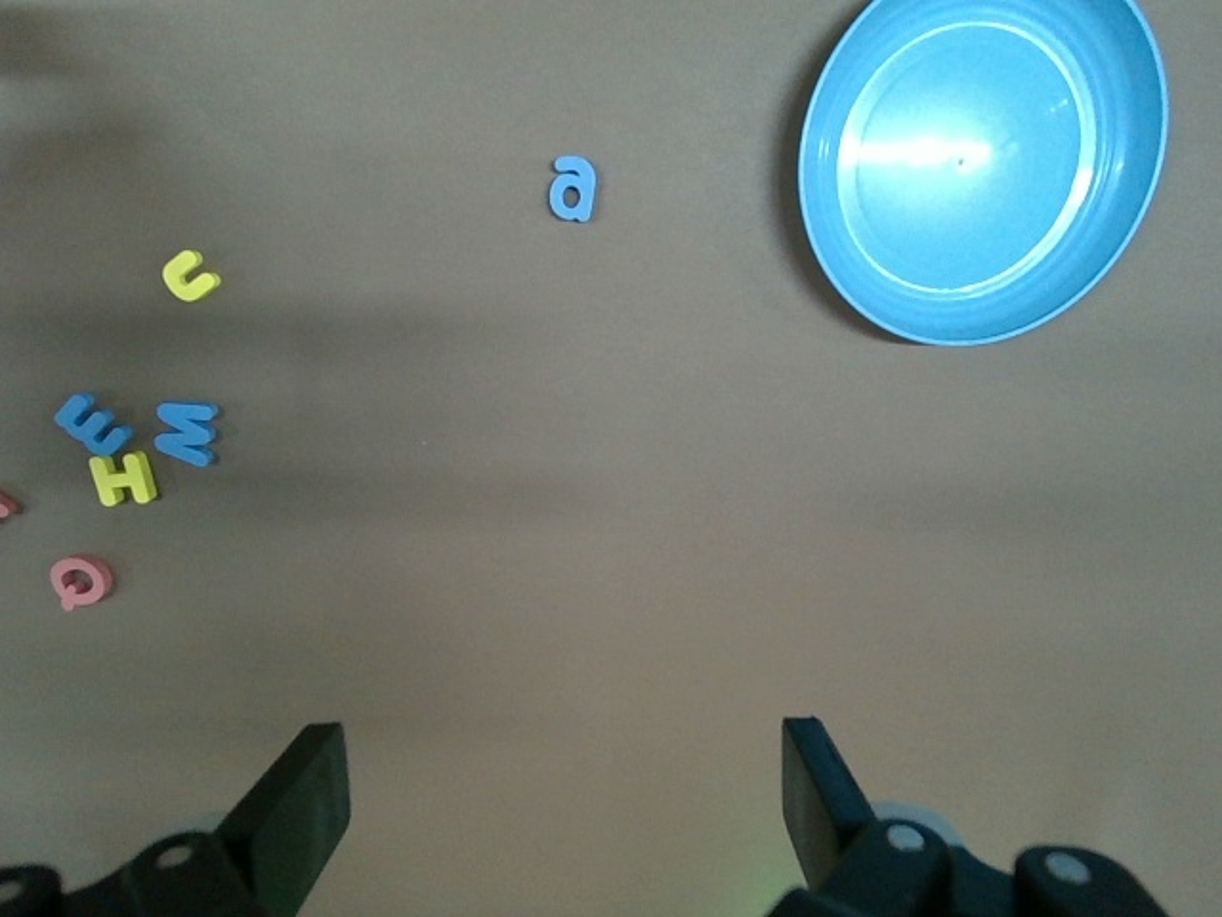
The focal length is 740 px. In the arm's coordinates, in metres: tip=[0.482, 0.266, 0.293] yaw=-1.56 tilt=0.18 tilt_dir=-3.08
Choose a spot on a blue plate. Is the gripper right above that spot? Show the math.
Blue plate: at (986, 134)
Spot straight below the gripper: (587, 415)
Error right in the image ≈ 0.221 m
Error up in the image ≈ 0.157 m
Image right, in the arm's axes = (cos(yaw), sin(yaw)) = (cos(-1.56), sin(-1.56)) = (0.011, -1.000)
Image up, in the arm's axes = (-sin(yaw), cos(yaw)) = (1.000, 0.011)
Move = error right × image right + error up × image up = 0.221 × (0.011, -1.000) + 0.157 × (1.000, 0.011) = (0.159, -0.219) m
Goal = tip + move = (0.482, 0.266) + (0.159, -0.219) = (0.641, 0.047) m
Distance to move = √(0.159² + (-0.219)²) = 0.271 m
Lined up (within 0.02 m)? 0.271 ≥ 0.02, so no
